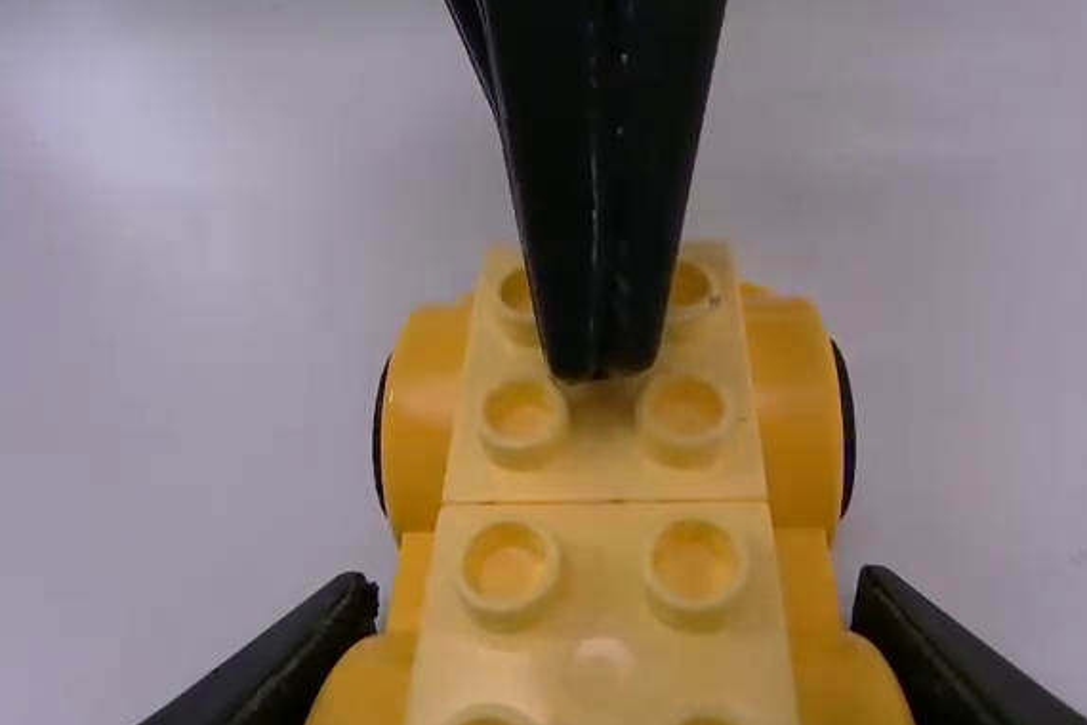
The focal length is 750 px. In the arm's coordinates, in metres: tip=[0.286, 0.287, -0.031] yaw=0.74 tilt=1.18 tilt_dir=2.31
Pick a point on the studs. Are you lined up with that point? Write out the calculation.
Studs: pixel (685, 418)
Spot straight below the gripper: (616, 615)
Error right in the picture ≈ 0.008 m
Error up in the picture ≈ 0.009 m
Picture right, in the arm's axes = (cos(yaw), sin(yaw)) = (cos(0.74), sin(0.74)) = (0.738, 0.674)
Picture up, in the arm's axes = (-sin(yaw), cos(yaw)) = (-0.674, 0.738)
Move = error right × picture right + error up × picture up = 0.008 × (0.738, 0.674) + 0.009 × (-0.674, 0.738) = (0.000, 0.012) m
Target = tip + move = (0.286, 0.287) + (0.000, 0.012) = (0.286, 0.299) m
Length of the move = √(0.000² + 0.012²) = 0.012 m
Lined up (within 0.02 m)? 0.012 < 0.02, so yes
